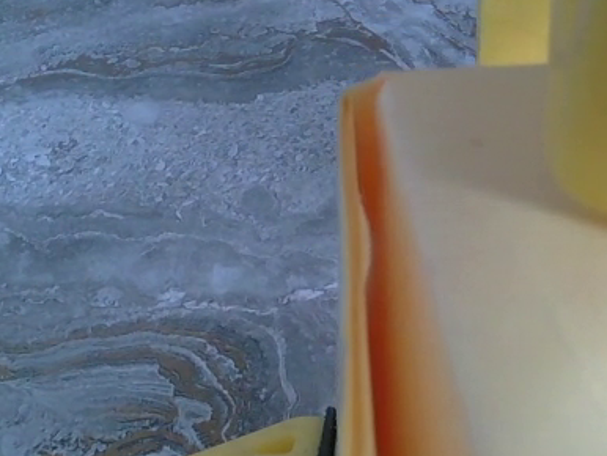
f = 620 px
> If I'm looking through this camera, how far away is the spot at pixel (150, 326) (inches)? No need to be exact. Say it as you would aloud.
six inches
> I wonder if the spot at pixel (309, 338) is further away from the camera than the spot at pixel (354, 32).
no
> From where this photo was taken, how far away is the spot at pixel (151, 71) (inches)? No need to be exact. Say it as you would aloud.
nine inches
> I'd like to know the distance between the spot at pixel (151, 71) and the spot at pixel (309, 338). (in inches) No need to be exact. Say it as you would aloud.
five inches
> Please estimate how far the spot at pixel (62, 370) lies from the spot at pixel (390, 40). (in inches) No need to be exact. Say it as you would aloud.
seven inches
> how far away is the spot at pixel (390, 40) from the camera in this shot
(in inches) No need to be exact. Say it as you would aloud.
ten inches
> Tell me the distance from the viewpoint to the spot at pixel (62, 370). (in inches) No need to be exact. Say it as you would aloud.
six inches
